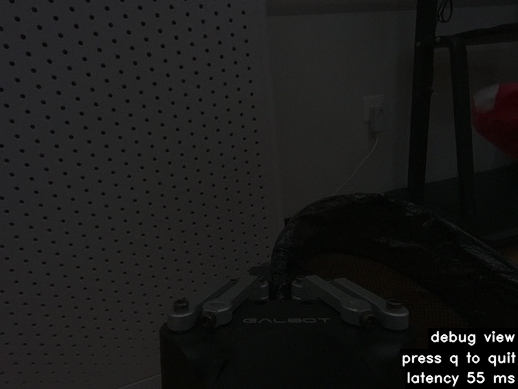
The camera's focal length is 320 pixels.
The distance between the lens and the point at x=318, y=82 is 100.5 cm.
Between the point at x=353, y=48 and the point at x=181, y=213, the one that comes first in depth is the point at x=181, y=213.
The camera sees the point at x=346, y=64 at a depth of 101.8 cm.
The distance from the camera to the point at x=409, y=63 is 109.2 cm.
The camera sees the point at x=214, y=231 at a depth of 44.4 cm.
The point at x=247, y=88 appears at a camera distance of 40.6 cm.
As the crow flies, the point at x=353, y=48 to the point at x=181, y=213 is 87.1 cm.
